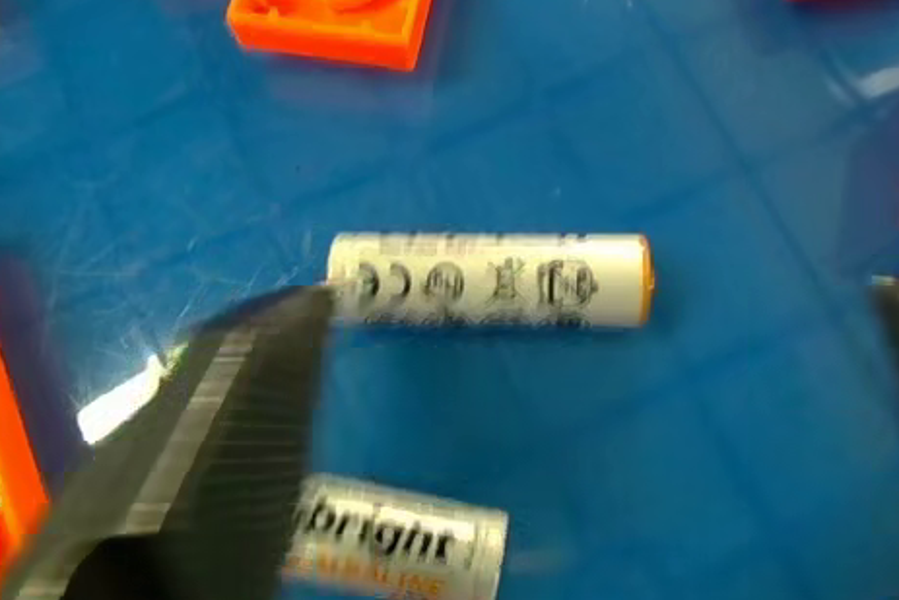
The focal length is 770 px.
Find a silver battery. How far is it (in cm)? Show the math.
Pixel: (371, 540)
Edges: (386, 596), (408, 494)
Apparent size = sqrt((408 - 386)^2 + (596 - 494)^2) = 104 px
Actual size ≈ 1.4 cm
Distance from the camera = focal length * actual size / apparent size = 770 * 1.4 / 104 = 10.4 cm
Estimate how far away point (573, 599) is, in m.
0.108
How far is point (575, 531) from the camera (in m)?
0.111
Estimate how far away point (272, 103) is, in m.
0.132
